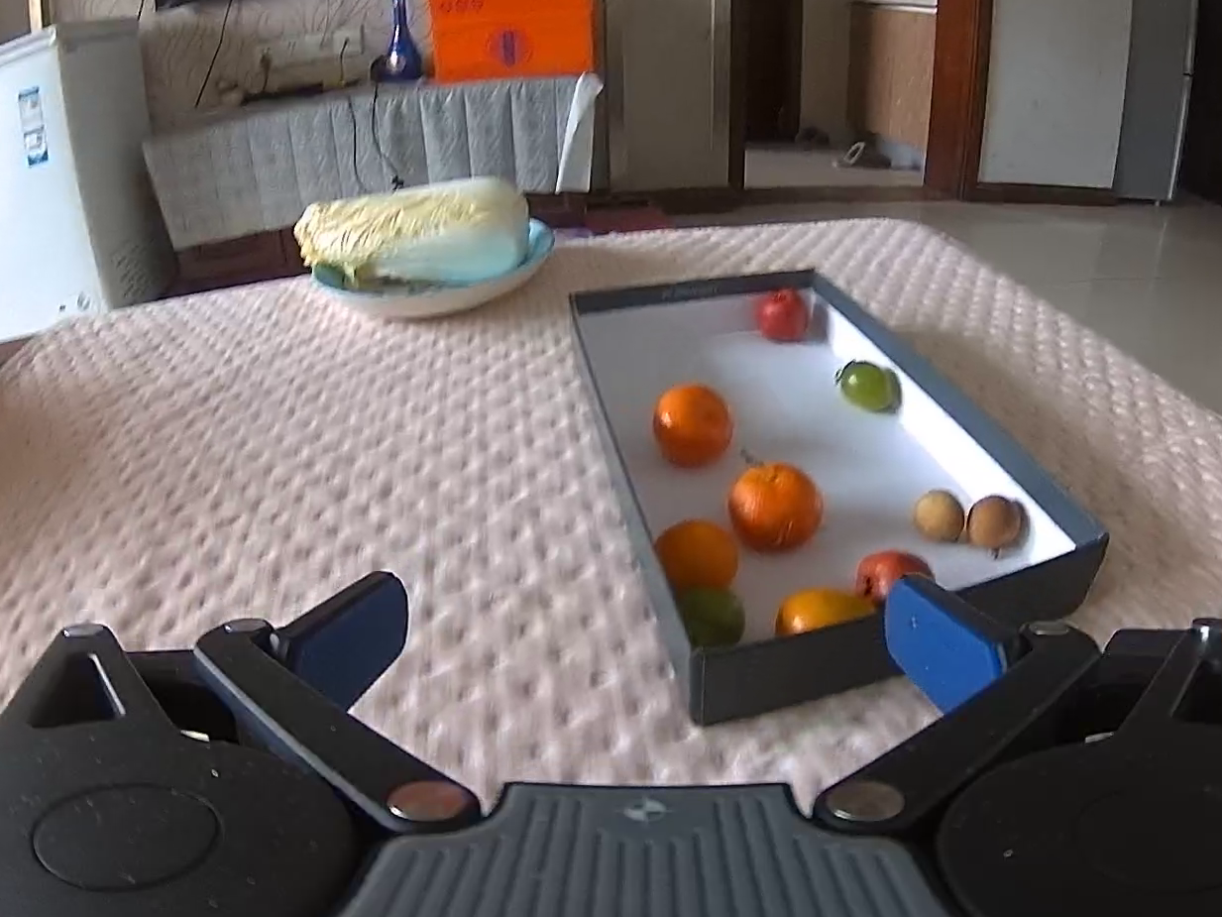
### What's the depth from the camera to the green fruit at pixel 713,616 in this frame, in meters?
0.261 m

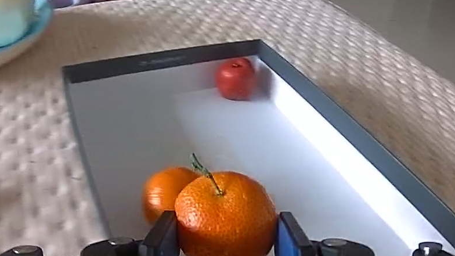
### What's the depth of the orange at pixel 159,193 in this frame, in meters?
0.218 m

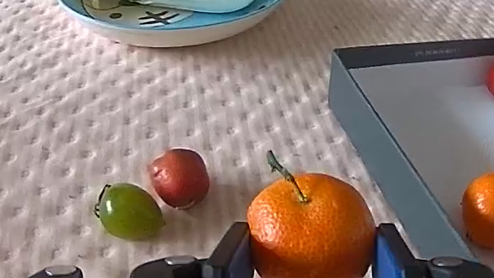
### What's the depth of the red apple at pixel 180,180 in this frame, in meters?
0.262 m

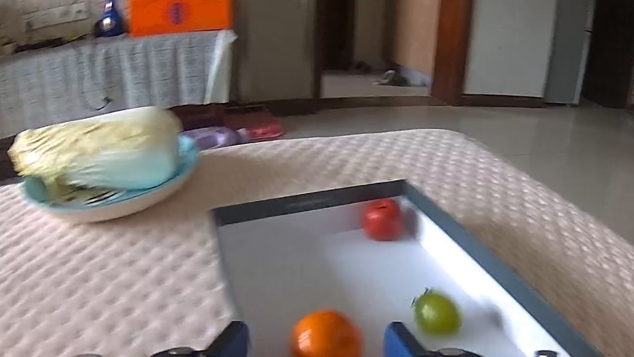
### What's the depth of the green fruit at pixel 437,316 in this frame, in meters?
0.245 m

